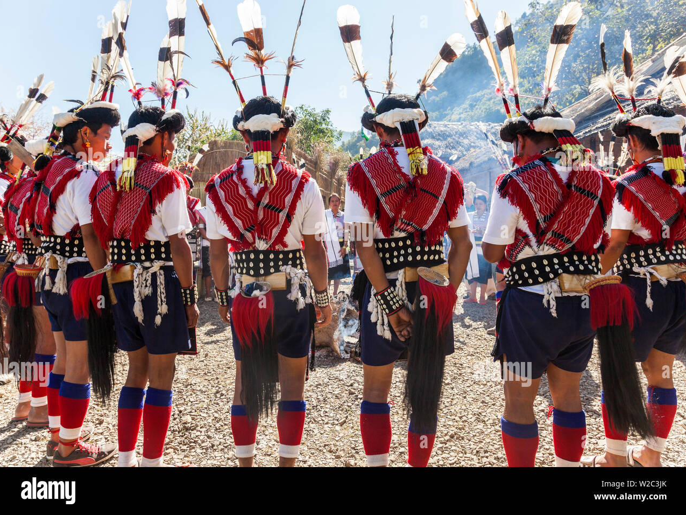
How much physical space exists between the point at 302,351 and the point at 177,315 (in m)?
0.76

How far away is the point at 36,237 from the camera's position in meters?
3.03

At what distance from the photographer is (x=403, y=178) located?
2.12m

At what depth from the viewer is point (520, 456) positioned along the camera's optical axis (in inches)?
80.4

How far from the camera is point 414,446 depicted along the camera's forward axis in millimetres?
2185

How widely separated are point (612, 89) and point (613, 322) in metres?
1.80

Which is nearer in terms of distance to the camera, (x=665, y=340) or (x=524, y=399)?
(x=524, y=399)

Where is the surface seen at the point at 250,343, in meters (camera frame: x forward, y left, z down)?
(2.14, 0.46, 0.43)

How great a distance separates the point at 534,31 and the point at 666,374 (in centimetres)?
4105

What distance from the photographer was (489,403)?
3.54 m

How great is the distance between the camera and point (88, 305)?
2489 mm

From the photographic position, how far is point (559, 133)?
2.06 metres

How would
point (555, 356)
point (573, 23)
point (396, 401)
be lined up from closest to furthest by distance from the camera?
point (555, 356), point (573, 23), point (396, 401)

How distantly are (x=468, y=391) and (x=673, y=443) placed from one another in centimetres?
145

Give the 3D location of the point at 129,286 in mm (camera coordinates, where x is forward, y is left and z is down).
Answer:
(2411, 1209, 166)

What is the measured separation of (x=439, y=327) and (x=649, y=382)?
1577mm

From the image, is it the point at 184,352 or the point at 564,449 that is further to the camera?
the point at 184,352

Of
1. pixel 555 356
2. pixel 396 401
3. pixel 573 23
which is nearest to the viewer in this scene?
pixel 555 356

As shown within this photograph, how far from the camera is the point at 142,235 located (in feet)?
7.66

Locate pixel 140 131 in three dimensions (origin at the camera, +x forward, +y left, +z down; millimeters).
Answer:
(2358, 1123, -696)

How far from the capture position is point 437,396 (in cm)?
212

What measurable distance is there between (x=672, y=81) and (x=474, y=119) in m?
41.7
